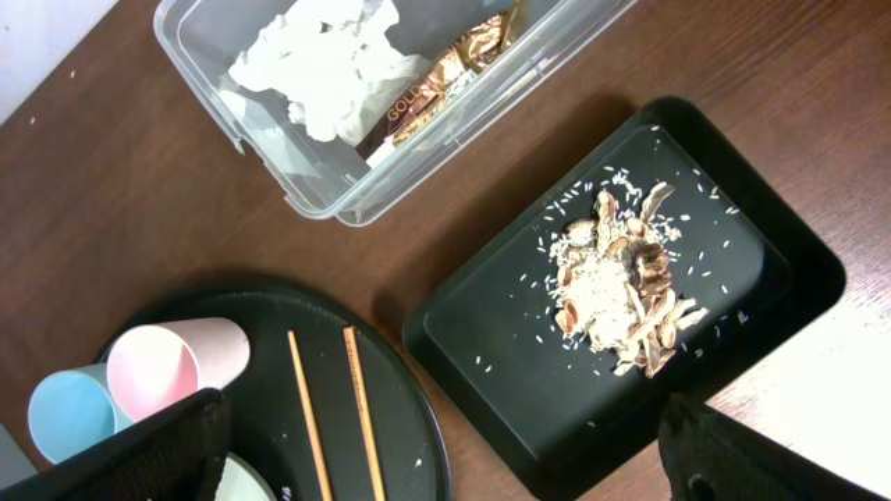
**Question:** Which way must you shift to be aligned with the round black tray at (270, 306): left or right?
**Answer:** left

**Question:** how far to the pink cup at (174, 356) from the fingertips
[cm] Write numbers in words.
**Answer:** thirty-four centimetres

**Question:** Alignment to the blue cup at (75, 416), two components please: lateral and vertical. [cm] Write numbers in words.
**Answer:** thirty centimetres left, twenty-one centimetres down

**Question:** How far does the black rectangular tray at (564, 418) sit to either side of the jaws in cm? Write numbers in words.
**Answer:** ten centimetres right

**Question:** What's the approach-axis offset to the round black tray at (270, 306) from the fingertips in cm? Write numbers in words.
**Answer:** twenty-seven centimetres

